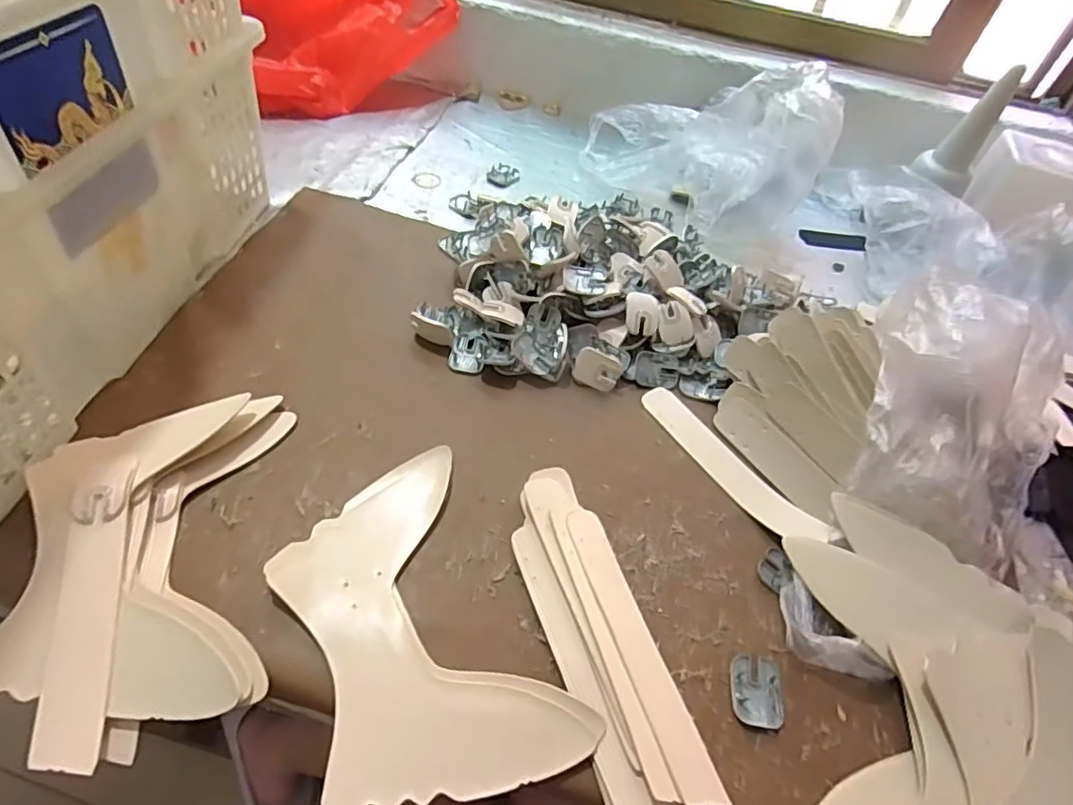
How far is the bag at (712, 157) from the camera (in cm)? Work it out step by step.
Edges: (584, 167), (843, 101)
Physical size ≈ 29.9 cm
Apparent size = √((843 − 584)² + (167 − 101)²) = 267 px
Focal length ≈ 590 px
Distance from the camera = focal length × physical size / apparent size = 590 × 29.9 / 267 = 66.1 cm
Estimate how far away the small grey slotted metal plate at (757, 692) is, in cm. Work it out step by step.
Edges: (752, 655), (760, 730)
Physical size ≈ 4.6 cm
Apparent size = √((760 − 752)² + (730 − 655)²) = 75 px
Distance from the camera = focal length × physical size / apparent size = 590 × 4.6 / 75 = 36.2 cm
